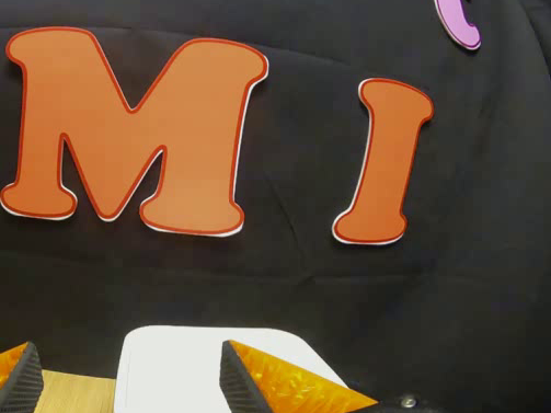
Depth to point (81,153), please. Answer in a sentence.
Point (81,153) sits about 39.9 centimetres away.
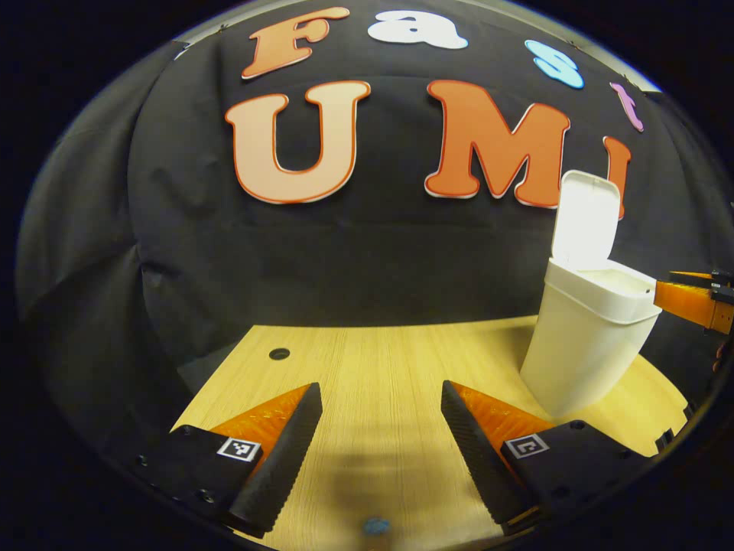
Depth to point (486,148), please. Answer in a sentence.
Point (486,148) sits about 37.5 centimetres away.
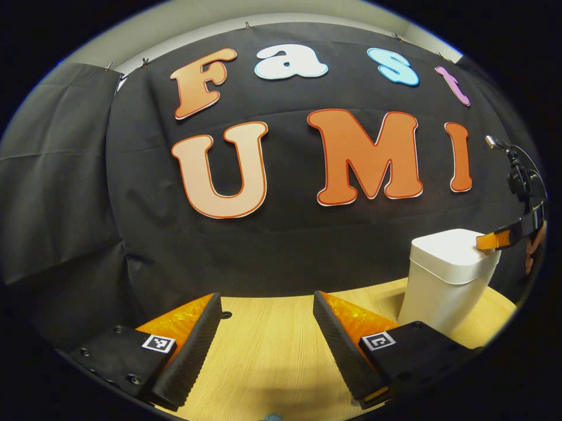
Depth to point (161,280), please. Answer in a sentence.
Point (161,280) sits about 52.2 centimetres away.
